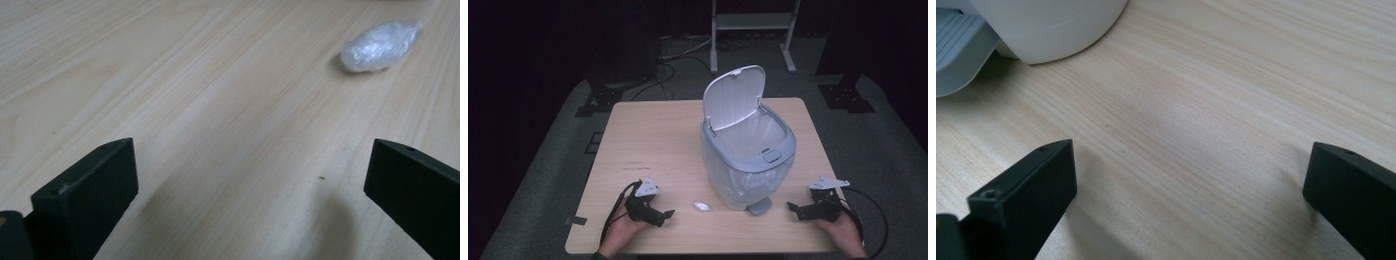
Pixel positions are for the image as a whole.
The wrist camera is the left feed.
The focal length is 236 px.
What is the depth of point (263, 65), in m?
0.142
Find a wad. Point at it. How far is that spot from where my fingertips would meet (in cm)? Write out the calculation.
Where the fingertips would meet: at (249, 145), depth ≈ 11.4 cm
Wad: at (380, 45), depth ≈ 12.9 cm
Ahead = object depth − fingertip depth = 12.9 − 11.4 = 1.5 cm
Right of the fingertips ≈ 7.3 cm
Down from the fingertips ≈ -5.4 cm
Total distance = √(ahead² + right² + down²) = √(1.5² + 7.3² + (-5.4)²) = 9.2 cm
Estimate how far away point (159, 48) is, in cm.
14.7
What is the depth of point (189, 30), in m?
0.155
